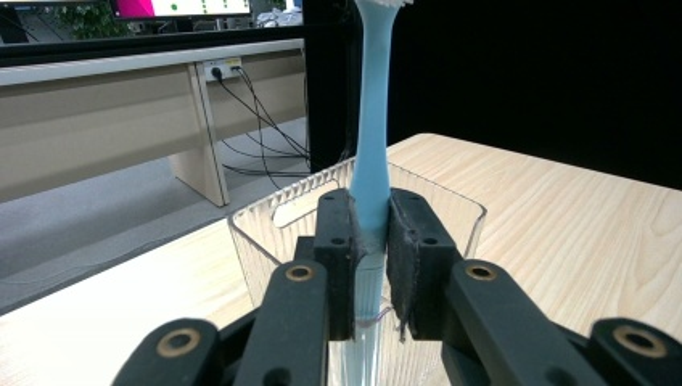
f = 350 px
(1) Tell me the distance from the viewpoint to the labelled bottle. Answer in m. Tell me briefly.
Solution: I can't tell, because I don't see any labelled bottle.
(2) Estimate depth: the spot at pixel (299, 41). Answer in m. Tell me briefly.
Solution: About 1.52 m.
